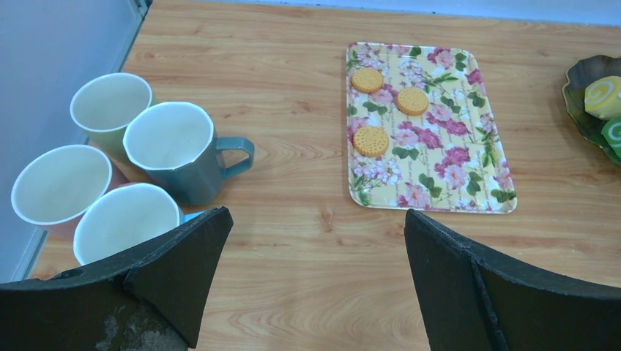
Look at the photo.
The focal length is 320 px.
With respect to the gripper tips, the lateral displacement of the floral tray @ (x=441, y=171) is 17 cm to the right.
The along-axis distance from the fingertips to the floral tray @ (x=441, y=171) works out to 19 cm.
